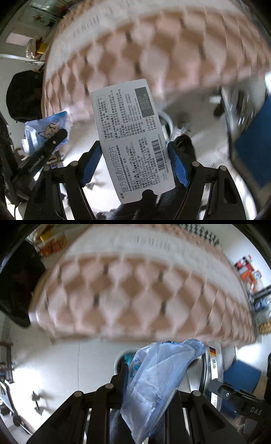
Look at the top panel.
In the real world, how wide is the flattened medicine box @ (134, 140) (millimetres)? 67 mm or so.
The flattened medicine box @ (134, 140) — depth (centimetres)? The camera is 10.5 cm from the flattened medicine box @ (134, 140).
